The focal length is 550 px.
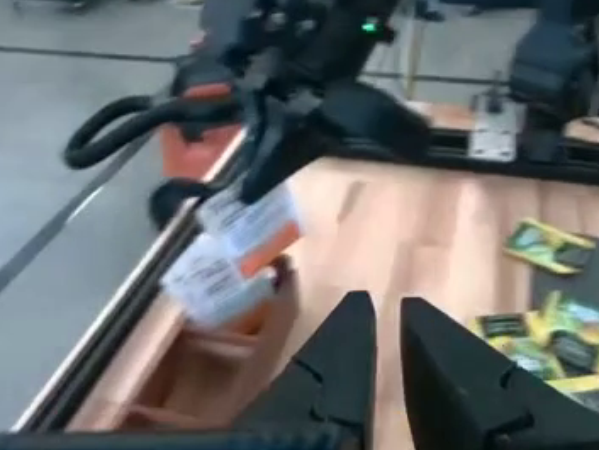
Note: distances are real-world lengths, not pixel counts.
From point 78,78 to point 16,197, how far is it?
113.9 centimetres

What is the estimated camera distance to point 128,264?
1908 mm

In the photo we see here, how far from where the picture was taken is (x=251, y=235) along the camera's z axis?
0.413 metres

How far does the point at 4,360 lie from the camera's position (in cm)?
163.5

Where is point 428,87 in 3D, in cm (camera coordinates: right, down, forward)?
(65.1, -69.1, 271.3)

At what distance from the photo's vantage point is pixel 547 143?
63.0 centimetres

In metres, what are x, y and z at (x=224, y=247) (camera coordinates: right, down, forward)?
(-0.053, 0.016, 0.407)

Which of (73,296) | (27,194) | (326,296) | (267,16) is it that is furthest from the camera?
(27,194)

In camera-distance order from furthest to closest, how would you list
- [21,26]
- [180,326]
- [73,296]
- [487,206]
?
[21,26] > [73,296] > [487,206] > [180,326]

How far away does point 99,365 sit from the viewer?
47.7cm

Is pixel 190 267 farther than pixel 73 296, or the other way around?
pixel 73 296

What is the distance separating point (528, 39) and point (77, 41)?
3.590m

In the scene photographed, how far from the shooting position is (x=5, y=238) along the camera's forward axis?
209.9cm

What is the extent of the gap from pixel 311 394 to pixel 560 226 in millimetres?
582

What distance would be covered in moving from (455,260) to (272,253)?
0.707 feet

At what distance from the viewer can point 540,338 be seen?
17.93 inches

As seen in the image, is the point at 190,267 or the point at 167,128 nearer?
the point at 190,267

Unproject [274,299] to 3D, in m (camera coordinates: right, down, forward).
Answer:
(-0.020, 0.063, 0.470)

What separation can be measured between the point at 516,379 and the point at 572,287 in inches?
19.41

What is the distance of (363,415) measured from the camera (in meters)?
0.064

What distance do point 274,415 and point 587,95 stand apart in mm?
645

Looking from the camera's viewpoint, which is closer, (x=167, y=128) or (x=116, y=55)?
(x=167, y=128)

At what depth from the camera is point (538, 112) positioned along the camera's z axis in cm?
61.5
